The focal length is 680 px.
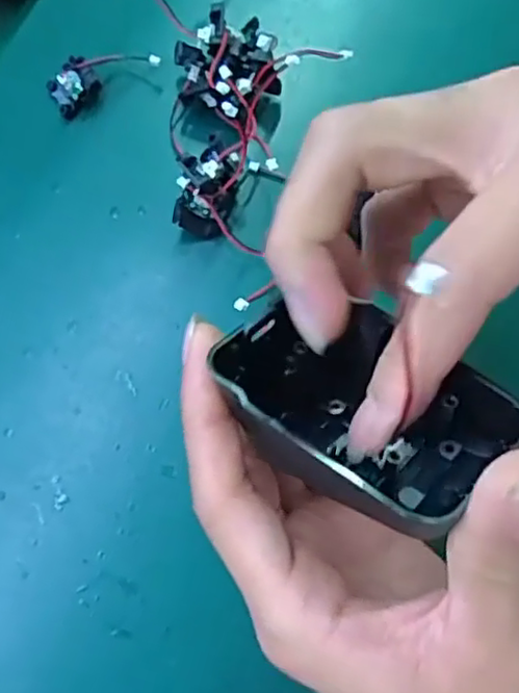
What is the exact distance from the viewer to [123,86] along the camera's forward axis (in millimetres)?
327

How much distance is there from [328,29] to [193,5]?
6.8cm

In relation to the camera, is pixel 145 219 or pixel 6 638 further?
pixel 145 219

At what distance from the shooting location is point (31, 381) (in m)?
0.287

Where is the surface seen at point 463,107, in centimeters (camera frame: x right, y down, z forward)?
(4.6, -5.5, 16.3)

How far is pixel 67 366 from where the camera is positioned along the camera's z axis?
289 mm

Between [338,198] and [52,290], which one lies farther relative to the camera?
[52,290]

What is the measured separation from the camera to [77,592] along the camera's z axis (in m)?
0.261

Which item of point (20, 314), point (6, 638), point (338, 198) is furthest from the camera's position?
point (20, 314)

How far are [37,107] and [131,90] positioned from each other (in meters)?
0.046

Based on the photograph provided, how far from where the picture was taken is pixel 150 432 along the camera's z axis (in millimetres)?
280

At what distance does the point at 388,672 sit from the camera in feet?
0.539

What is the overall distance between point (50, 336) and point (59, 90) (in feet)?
0.393

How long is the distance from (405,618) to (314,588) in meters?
0.023

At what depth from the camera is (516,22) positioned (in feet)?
1.163

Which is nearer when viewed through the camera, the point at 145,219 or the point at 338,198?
the point at 338,198

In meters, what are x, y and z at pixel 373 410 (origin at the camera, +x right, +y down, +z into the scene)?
(0.027, 0.016, 0.163)

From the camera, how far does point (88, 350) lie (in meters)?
0.291

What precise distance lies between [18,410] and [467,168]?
205 millimetres

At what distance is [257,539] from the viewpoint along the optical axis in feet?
0.553

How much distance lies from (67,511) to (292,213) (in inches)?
6.74

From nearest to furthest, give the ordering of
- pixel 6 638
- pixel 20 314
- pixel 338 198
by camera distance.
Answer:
pixel 338 198 → pixel 6 638 → pixel 20 314

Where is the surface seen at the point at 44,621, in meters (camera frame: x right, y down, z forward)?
(-0.086, 0.109, 0.258)
